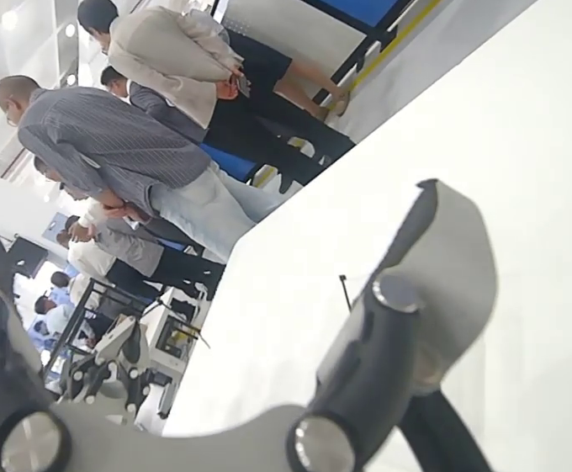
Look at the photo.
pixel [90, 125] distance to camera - 121.4 cm.
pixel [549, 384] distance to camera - 23.1 cm.
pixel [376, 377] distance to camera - 7.5 cm.
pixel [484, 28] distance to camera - 154.9 cm.
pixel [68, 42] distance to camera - 398.3 cm.
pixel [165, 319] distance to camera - 176.2 cm.
